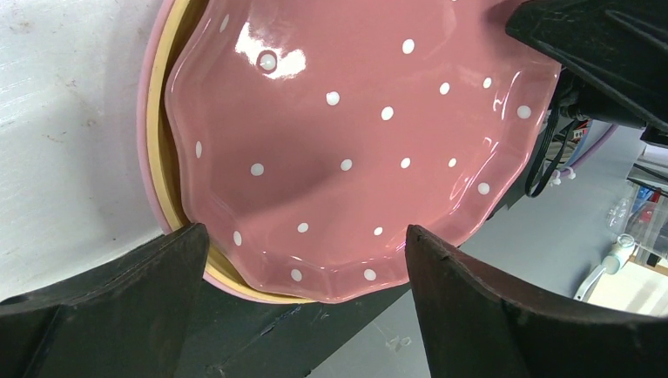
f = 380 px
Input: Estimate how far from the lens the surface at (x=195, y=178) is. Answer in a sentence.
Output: That's 14.2 cm.
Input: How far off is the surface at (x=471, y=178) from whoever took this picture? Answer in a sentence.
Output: The depth is 22.6 cm.
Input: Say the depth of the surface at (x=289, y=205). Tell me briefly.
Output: Around 18.1 cm.
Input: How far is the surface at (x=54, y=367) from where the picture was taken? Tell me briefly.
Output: Around 6.3 cm.
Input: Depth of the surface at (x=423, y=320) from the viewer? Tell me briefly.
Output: Somewhere near 12.3 cm.
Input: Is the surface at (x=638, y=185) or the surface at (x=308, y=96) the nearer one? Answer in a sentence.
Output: I'd say the surface at (x=308, y=96).
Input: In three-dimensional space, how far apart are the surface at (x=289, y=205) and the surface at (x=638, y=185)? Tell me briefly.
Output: Roughly 75.1 cm.
